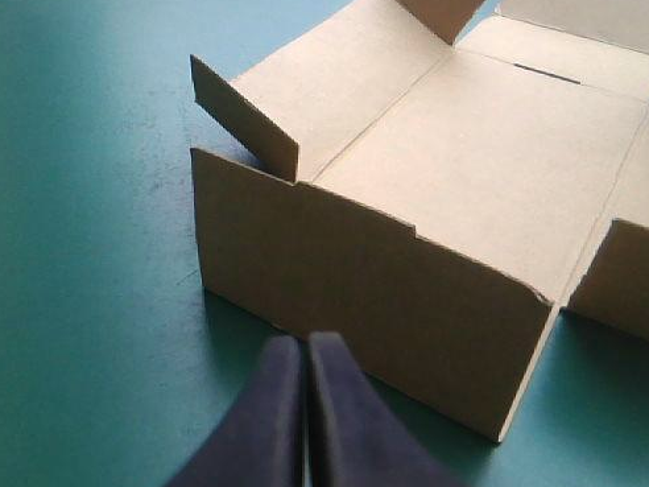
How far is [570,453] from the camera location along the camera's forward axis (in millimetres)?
317

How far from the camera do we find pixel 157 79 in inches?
22.15

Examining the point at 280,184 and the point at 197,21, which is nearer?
the point at 280,184

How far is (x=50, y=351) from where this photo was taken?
34.0 cm

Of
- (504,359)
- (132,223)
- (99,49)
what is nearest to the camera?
(504,359)

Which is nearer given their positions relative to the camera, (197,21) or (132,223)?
(132,223)

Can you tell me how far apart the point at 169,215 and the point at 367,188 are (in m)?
0.13

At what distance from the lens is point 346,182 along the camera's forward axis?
1.440ft

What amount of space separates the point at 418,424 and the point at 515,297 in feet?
0.32

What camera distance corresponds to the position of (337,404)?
0.09 m

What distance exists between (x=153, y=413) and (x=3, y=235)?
0.17 m

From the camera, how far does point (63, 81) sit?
1.812 ft

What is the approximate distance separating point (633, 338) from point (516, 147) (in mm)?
168

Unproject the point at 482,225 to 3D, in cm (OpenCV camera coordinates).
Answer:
(10.2, -1.2, 42.9)

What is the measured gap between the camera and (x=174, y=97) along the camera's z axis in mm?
542

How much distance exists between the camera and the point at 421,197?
0.43 m

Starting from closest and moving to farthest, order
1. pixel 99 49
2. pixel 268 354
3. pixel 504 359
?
1. pixel 268 354
2. pixel 504 359
3. pixel 99 49

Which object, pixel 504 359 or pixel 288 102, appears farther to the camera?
pixel 288 102

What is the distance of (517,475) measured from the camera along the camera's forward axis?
1.006 ft

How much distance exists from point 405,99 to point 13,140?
0.995ft

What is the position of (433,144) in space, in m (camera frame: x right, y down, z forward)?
(0.079, -0.073, 0.478)

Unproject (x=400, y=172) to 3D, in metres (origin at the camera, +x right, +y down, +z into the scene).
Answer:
(0.052, -0.049, 0.451)

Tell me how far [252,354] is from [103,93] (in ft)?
1.01
